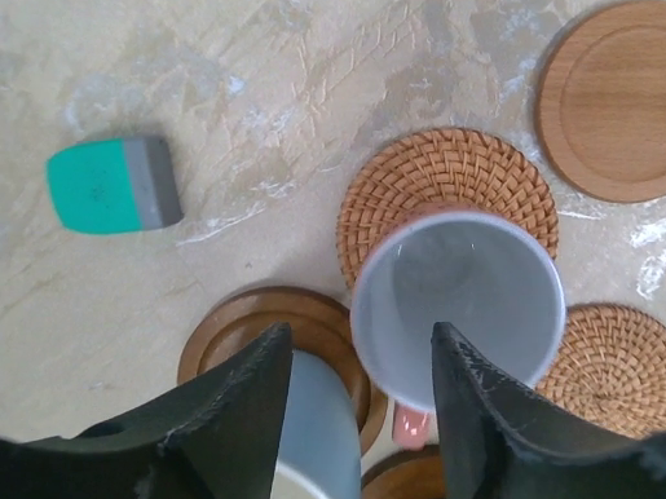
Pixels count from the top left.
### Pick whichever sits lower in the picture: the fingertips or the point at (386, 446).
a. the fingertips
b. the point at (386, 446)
b.

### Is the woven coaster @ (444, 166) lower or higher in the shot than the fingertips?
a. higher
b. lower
a.

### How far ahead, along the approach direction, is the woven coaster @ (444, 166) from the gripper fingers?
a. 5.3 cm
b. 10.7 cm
b.

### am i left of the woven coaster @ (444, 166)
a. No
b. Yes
b.

